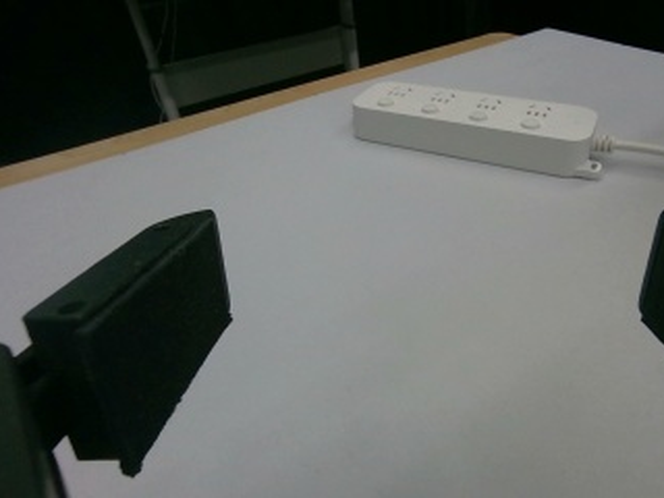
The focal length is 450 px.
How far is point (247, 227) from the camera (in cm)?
31.0
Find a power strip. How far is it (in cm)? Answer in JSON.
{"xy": [519, 133], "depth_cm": 33.9}
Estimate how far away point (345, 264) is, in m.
0.274
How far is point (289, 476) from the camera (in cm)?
17.4
